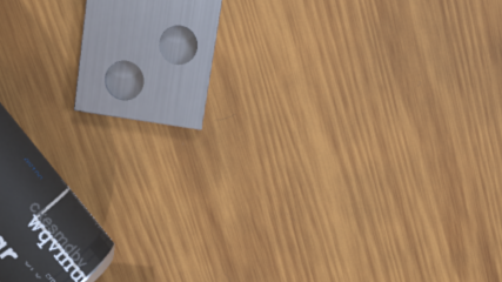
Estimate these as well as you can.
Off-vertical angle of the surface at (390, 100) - 90 deg
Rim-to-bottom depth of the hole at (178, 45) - 6 mm
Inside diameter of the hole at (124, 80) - 19 mm
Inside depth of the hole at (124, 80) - 7 mm
